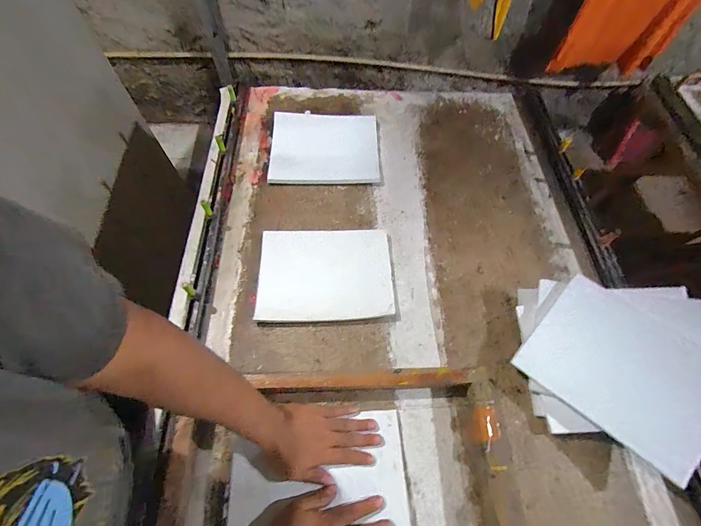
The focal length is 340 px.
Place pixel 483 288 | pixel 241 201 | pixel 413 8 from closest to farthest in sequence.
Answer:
pixel 483 288
pixel 241 201
pixel 413 8

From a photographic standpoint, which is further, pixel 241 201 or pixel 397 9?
pixel 397 9

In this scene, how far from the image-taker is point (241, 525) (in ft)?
1.641

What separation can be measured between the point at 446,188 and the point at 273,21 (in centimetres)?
109.2

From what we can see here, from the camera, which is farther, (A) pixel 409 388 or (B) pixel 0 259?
(A) pixel 409 388

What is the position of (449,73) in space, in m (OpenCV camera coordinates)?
(0.471, -0.900, 1.615)

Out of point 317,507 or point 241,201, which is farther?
point 241,201

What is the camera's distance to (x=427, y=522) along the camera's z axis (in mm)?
528

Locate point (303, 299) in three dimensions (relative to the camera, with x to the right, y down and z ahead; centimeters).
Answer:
(-9.1, 7.0, 66.6)

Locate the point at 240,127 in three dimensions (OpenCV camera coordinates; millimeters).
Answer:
(-276, -338, 855)

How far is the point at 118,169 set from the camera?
1.085m

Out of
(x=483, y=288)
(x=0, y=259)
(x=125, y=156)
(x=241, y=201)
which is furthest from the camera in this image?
(x=125, y=156)

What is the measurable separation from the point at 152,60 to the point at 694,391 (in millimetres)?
1929

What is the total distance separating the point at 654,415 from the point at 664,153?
924mm

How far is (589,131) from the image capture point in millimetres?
1820

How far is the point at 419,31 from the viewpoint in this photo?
1.493 metres

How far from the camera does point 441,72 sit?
1.611 metres

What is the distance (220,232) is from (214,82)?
117.1cm

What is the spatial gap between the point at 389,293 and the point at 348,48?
4.331 ft

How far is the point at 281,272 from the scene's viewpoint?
69.5 cm

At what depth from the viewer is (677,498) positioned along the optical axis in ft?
1.766

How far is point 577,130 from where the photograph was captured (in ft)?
6.177

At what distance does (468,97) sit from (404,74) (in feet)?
2.595
